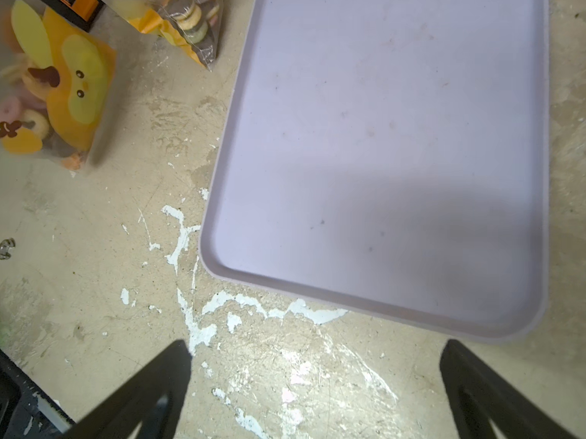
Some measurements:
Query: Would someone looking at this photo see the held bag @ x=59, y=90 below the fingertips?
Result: no
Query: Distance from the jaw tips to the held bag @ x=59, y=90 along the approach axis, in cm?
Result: 24.7 centimetres
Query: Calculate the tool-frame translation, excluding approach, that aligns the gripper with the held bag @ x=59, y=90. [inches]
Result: 11.3 inches left / 2.7 inches up
